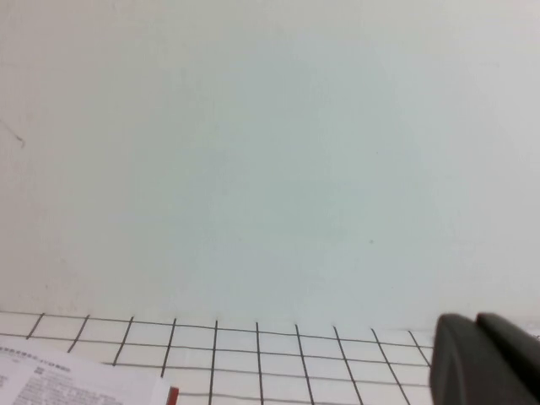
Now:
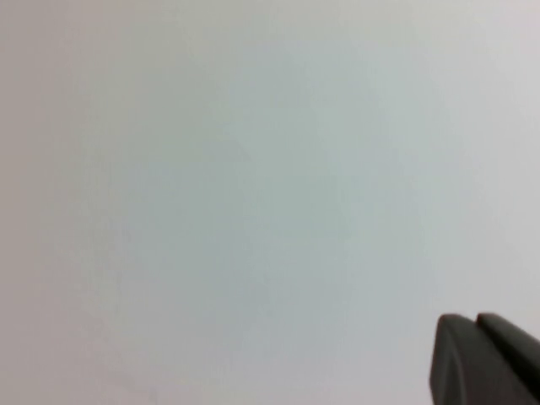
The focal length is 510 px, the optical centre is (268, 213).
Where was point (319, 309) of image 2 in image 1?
[233, 62]
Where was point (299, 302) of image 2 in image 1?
[213, 47]
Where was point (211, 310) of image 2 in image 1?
[112, 24]
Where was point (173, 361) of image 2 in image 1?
[52, 72]
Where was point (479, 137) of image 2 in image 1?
out of view
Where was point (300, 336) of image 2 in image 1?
[204, 88]
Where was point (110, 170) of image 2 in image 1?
out of view
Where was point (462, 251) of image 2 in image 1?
[393, 43]
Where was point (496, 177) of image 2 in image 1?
out of view
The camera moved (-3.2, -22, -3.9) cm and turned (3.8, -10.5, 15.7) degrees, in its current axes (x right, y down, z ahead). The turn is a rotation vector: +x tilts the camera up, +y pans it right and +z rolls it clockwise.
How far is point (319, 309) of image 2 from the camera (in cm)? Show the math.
In image 1: (233, 62)
Lens distortion: small
With the camera's turn undone = (233, 62) rotated by (-3.8, 10.5, -15.7) degrees = (291, 100)
Parallax in y = 100 - 309 = -209 px
Pixels from centre = 100 - 213 = -113 px
Depth = (focal length · move down - pixels from centre · move ahead) / parallax = (510 · (-22) - (-113) · (-3.9)) / (-209) = (-11220 - 440.7) / (-209) = -11660.7 / (-209) = 55.8 cm
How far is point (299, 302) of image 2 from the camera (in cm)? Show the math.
In image 1: (213, 47)
Lens distortion: small
With the camera's turn undone = (213, 47) rotated by (-3.8, 10.5, -15.7) degrees = (269, 93)
Parallax in y = 93 - 302 = -209 px
Pixels from centre = 93 - 213 = -120 px
Depth = (focal length · move down - pixels from centre · move ahead) / parallax = (510 · (-22) - (-120) · (-3.9)) / (-209) = (-11220 - 468) / (-209) = -11688 / (-209) = 55.9 cm
